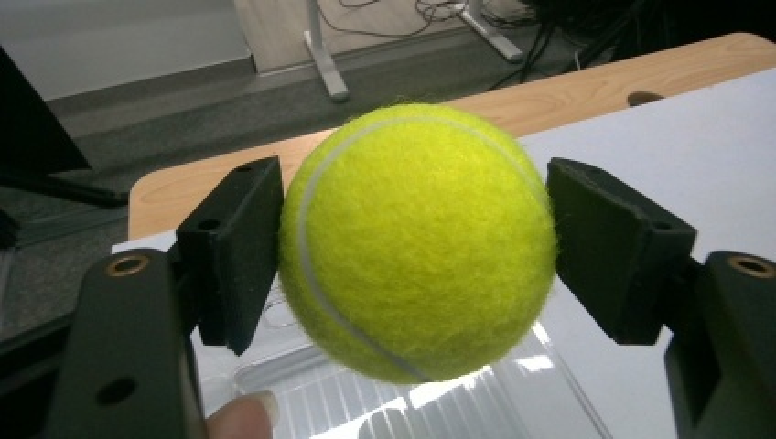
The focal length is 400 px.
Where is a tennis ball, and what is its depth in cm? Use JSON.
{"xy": [416, 242], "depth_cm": 8.3}
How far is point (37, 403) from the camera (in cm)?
6.5
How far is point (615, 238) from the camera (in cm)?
8.1
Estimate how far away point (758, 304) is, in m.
0.061
